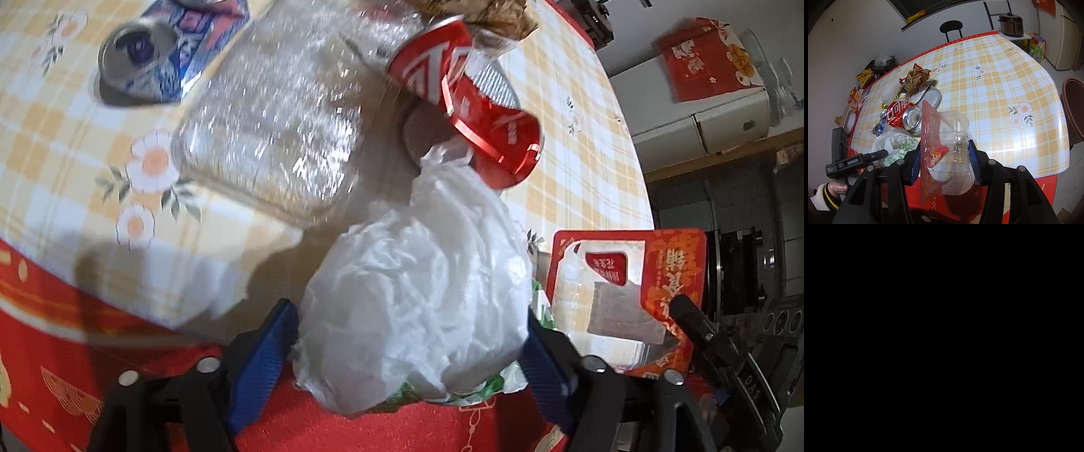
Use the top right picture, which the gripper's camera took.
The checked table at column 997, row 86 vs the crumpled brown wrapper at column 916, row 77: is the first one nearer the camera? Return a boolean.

true

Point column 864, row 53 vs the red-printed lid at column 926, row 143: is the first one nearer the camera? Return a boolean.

false

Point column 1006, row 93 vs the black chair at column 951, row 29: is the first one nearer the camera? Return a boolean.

true

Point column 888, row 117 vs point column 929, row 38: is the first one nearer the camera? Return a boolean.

true

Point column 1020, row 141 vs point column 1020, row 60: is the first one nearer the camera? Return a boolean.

true

